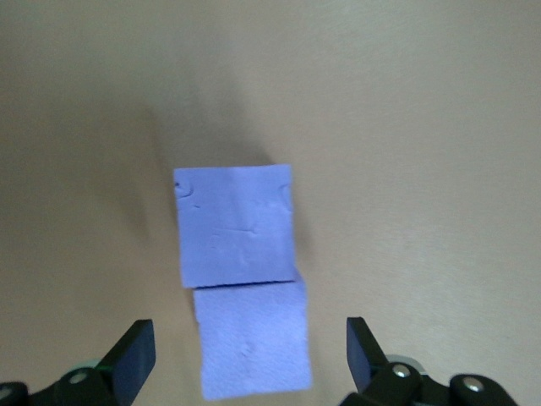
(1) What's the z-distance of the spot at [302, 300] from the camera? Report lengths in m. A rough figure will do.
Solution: It's 0.17 metres away.
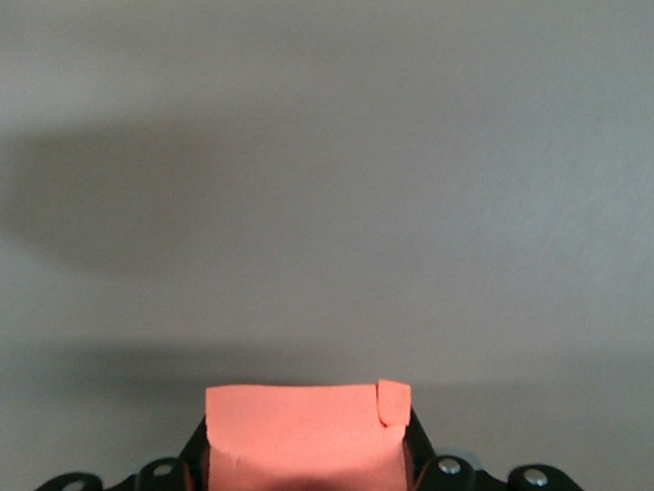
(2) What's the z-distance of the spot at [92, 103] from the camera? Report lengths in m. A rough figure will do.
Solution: It's 0.29 metres away.
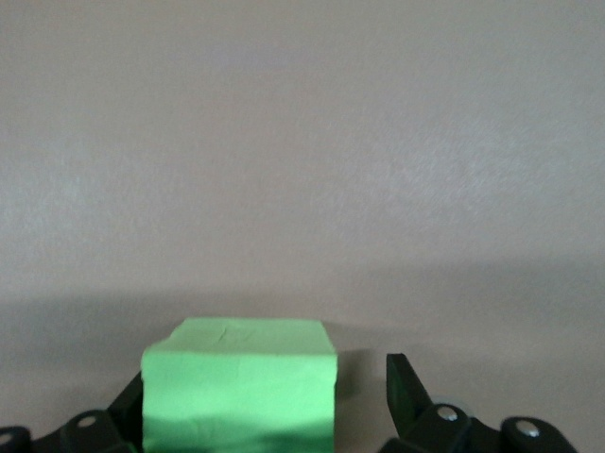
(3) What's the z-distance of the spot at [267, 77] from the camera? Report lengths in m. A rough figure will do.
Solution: It's 0.17 metres away.
